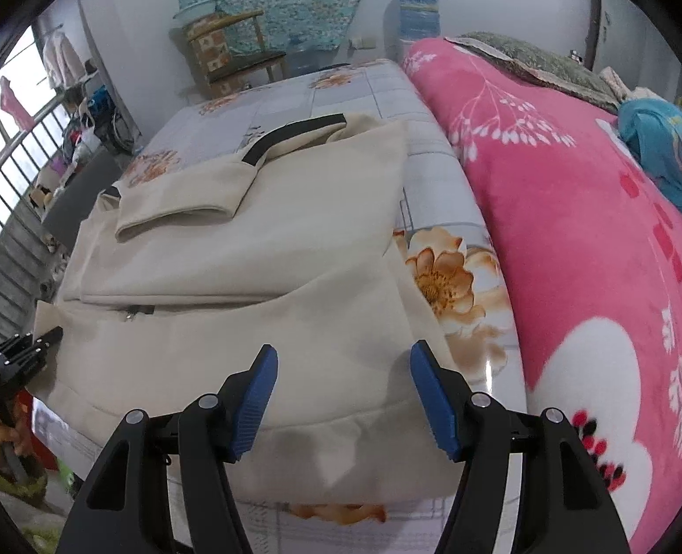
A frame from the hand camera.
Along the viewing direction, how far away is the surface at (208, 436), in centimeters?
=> ~6 cm
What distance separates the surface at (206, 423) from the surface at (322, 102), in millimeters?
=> ~447 mm
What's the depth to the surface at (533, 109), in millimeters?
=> ~253 mm
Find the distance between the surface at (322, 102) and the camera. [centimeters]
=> ~37 cm
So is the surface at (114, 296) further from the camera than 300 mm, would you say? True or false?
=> false
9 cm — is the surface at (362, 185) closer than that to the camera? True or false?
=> false
